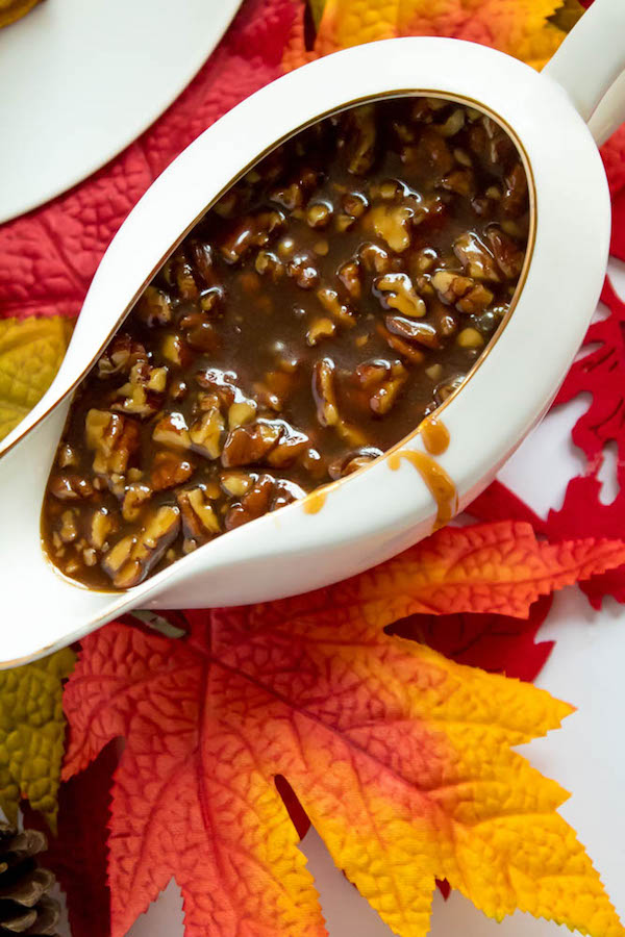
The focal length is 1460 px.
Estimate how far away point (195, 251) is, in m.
0.289
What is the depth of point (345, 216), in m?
0.289
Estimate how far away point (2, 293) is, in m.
0.326
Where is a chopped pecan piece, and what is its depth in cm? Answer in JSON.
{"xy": [142, 549], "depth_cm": 28.1}
